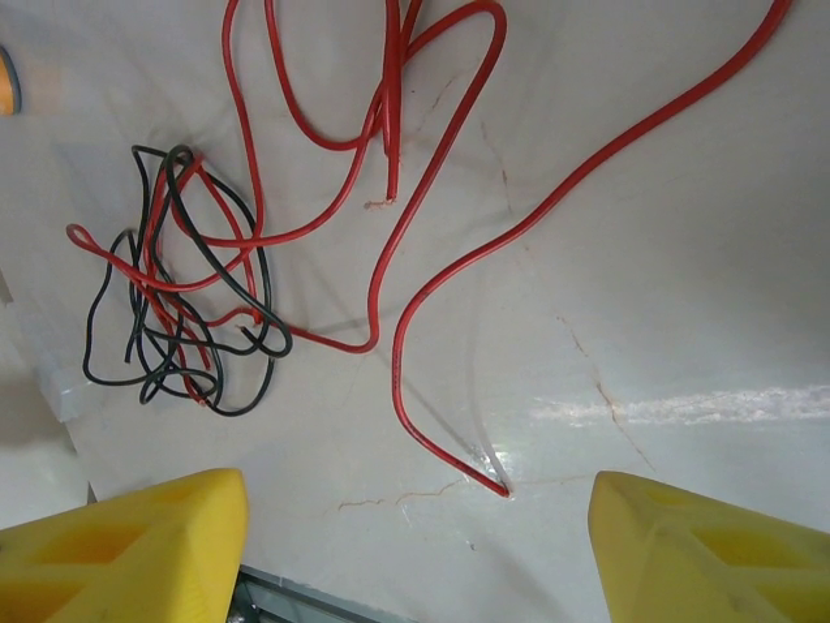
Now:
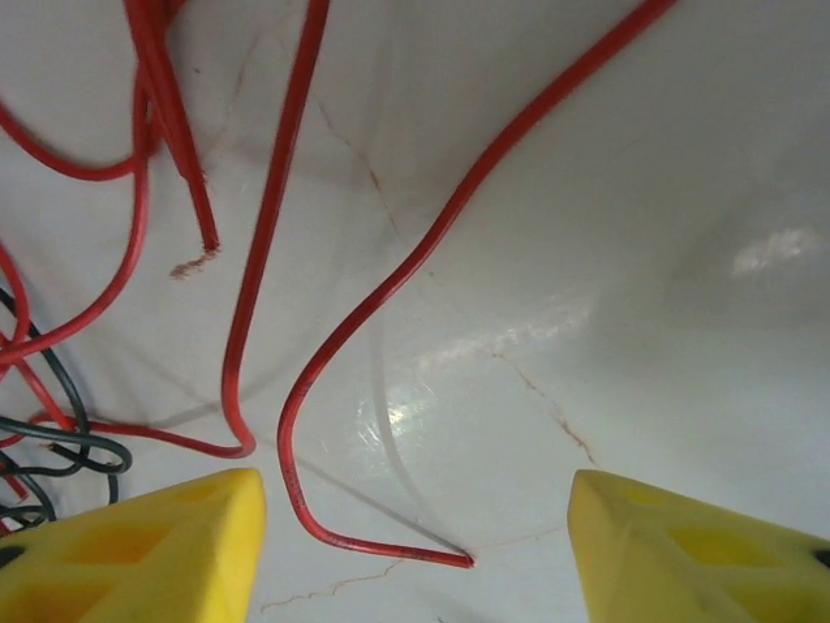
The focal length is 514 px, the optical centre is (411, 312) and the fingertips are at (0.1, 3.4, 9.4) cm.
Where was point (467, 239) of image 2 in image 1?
[556, 226]
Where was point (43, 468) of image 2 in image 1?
[230, 347]
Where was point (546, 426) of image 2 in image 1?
[584, 384]
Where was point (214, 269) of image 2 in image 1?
[388, 210]
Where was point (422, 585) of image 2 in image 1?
[466, 511]
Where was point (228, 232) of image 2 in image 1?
[403, 192]
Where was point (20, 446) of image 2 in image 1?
[221, 328]
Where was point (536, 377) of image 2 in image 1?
[584, 341]
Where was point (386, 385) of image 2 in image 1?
[477, 327]
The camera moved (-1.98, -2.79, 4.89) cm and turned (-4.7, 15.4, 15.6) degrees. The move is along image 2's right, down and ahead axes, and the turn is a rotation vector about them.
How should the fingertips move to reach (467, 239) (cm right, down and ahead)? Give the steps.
Same point in image 1: (556, 226)
Lens distortion: small
With the camera's turn undone = (556, 226) rotated by (4.7, -15.4, -15.6) degrees = (384, 169)
Shift in x = 384 - 467 = -83 px
Pixels from centre = 384 - 411 = -27 px
Depth = (focal length · move right - pixels from centre · move ahead) / shift = (514 · (-1.98) - (-27) · 4.89) / (-83) = (-1017.72 - (-132.03)) / (-83) = -885.69 / (-83) = 10.7 cm
Right of the camera = (x - centre x) · depth / focal length = (467 - 411) · 10.7 / 514 = 1.2 cm
Down from the camera = (y - centre y) · depth / focal length = (239 - 312) · 10.7 / 514 = -1.5 cm
Offset = (right, down, depth) - fingertips = (1.2, -1.5, 10.7) - (0.1, 3.4, 9.4) = (1.1, -4.9, 1.3) cm
If I closed now, would that point be between the fingertips? no
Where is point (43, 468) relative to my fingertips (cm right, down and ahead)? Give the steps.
Same point in image 1: (230, 347)
Lens distortion: small
With the camera's turn undone = (230, 347) rotated by (4.7, -15.4, -15.6) degrees = (71, 381)
Shift in y = 381 - 468 = -87 px
Pixels from centre = 381 - 312 = 69 px
Depth = (focal length · move down - pixels from centre · move ahead) / shift = (514 · (-2.79) - 69 · 4.89) / (-87) = (-1434.06 - 337.41) / (-87) = -1771.47 / (-87) = 20.4 cm
Right of the camera ≈ -14.8 cm
Down from the camera ≈ 6.2 cm
Offset = (right, down, depth) - fingertips = (-14.8, 6.2, 20.4) - (0.1, 3.4, 9.4) = (-14.9, 2.8, 11.0) cm
If I closed now, would that point be between the fingertips? no
